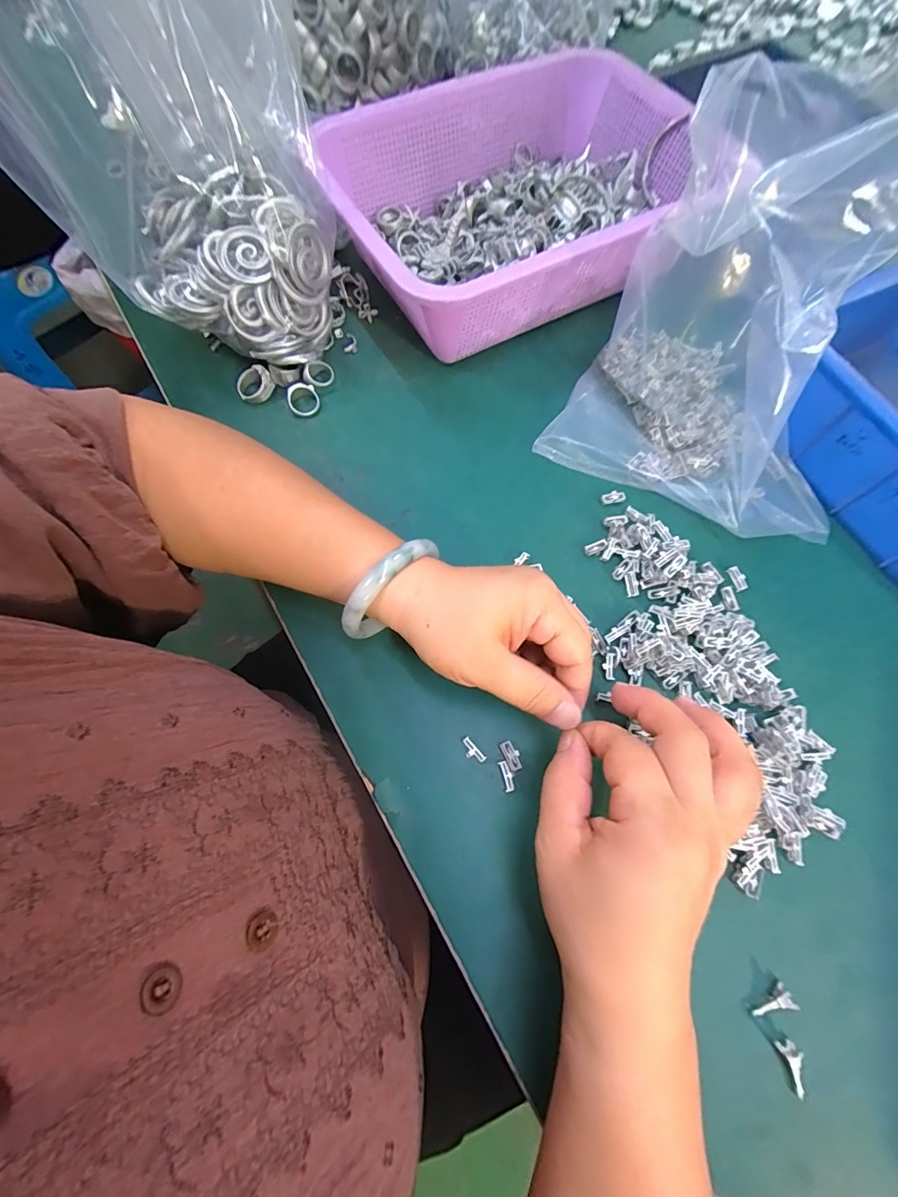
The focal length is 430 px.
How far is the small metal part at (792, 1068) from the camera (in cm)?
20.2
